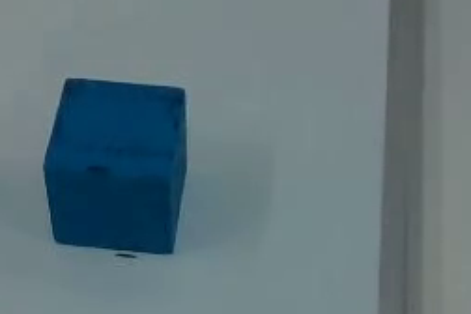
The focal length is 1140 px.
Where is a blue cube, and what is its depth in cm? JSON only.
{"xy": [114, 165], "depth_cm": 43.0}
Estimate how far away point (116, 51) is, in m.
0.543
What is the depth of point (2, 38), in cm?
55.2
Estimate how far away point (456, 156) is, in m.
0.498
